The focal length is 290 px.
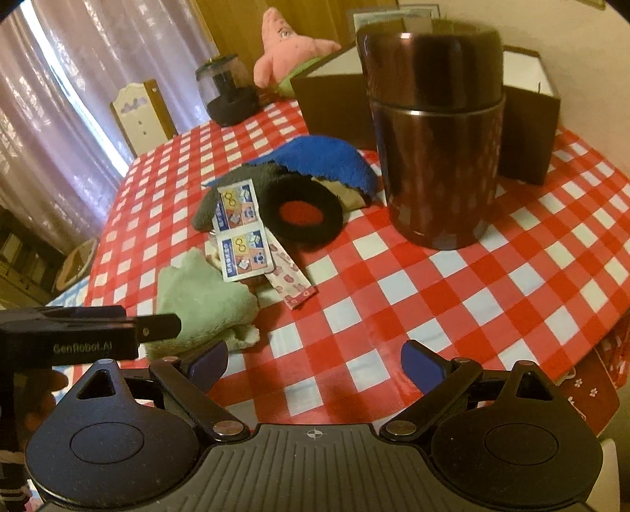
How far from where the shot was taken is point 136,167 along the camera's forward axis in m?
0.644

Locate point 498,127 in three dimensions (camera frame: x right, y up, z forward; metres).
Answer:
(0.133, 0.104, 0.165)

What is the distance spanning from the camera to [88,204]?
147.8cm

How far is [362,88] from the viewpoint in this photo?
0.302m

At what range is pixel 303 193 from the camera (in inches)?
11.60

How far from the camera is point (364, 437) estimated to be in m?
0.059

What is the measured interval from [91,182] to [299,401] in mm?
1909

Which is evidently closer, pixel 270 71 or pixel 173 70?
pixel 270 71

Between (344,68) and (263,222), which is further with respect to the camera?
(344,68)

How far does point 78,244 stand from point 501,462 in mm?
2424

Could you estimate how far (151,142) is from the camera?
1.010 metres

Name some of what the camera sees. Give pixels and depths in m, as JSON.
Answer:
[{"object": "pink plush toy", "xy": [284, 51], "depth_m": 0.496}, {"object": "green cloth", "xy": [201, 299], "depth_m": 0.245}, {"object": "dark open box", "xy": [528, 114], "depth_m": 0.211}, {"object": "blue cloth", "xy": [319, 157], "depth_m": 0.308}, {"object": "tall brown canister", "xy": [437, 133], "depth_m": 0.170}]

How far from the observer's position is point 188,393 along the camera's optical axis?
7.5 cm

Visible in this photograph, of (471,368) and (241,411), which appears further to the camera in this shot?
(241,411)

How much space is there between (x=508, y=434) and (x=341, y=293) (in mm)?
214

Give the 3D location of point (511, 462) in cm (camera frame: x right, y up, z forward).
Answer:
(4.2, -4.0, 4.2)

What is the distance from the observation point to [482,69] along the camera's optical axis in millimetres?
129

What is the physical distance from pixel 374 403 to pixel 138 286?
0.330m
